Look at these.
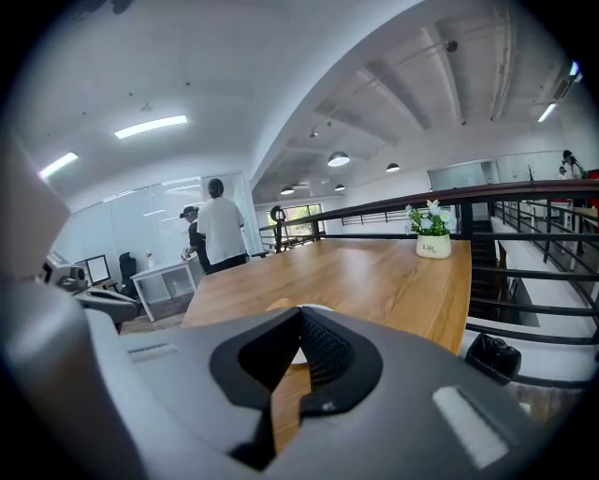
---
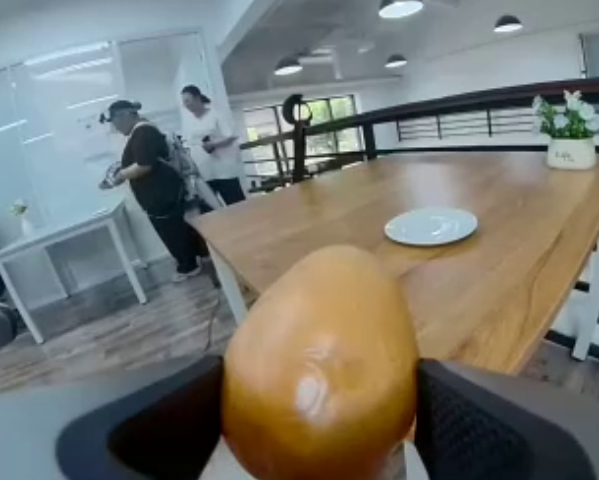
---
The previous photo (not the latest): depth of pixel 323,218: 1360 millimetres
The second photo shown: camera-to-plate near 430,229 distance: 468 millimetres
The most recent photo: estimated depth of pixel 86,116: 2600 millimetres
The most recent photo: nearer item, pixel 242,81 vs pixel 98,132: pixel 98,132
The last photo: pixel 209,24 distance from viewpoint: 2870 millimetres
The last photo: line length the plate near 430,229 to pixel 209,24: 3673 millimetres
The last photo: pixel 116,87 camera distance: 2670 millimetres
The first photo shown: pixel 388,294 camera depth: 291 millimetres
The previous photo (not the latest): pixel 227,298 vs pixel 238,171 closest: pixel 227,298
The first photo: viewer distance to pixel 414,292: 265 millimetres
